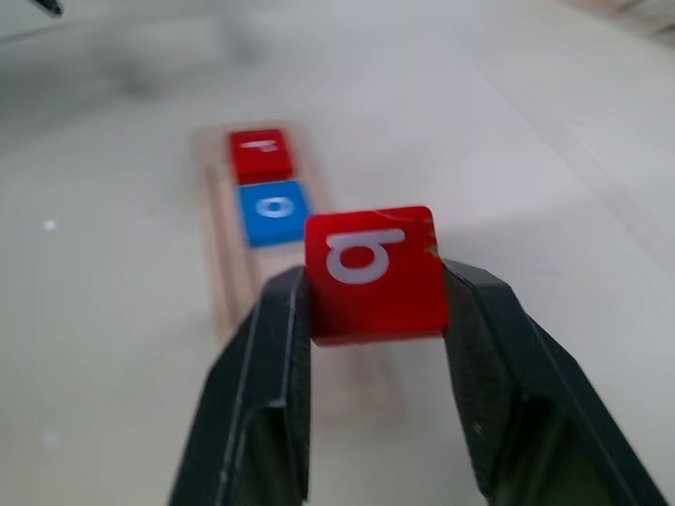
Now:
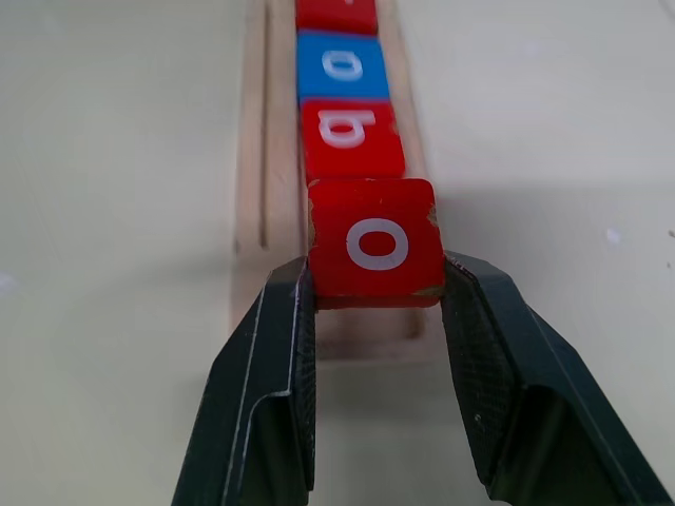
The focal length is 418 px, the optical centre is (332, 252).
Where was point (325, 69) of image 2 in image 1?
[259, 211]
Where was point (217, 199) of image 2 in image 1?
[200, 332]
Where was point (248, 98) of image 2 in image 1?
[206, 247]
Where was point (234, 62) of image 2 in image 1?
[189, 220]
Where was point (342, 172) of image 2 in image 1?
hidden
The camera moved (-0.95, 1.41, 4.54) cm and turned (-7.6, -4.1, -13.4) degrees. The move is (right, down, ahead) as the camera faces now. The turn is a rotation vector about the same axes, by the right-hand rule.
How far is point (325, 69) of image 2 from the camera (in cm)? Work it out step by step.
Same point in image 1: (259, 211)
Lens distortion: small
With the camera's turn undone = (259, 211) rotated by (7.6, 4.1, 13.4) degrees = (306, 142)
Disparity in y = 142 - 69 = 73 px
Pixels from centre = 142 - 252 = -110 px
Depth = (focal length × move down - pixels from centre × move ahead) / disparity = (418 × 1.41 - (-110) × 4.54) / 73 = (589.38 - (-499.4)) / 73 = 1088.78 / 73 = 14.9 cm
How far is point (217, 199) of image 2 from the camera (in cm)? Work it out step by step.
Same point in image 1: (200, 332)
Lens distortion: small
With the camera's turn undone = (200, 332) rotated by (7.6, 4.1, 13.4) degrees = (225, 247)
Disparity in y = 247 - 199 = 48 px
Pixels from centre = 247 - 252 = -5 px
Depth = (focal length × move down - pixels from centre × move ahead) / disparity = (418 × 1.41 - (-5) × 4.54) / 48 = (589.38 - (-22.7)) / 48 = 612.08 / 48 = 12.8 cm
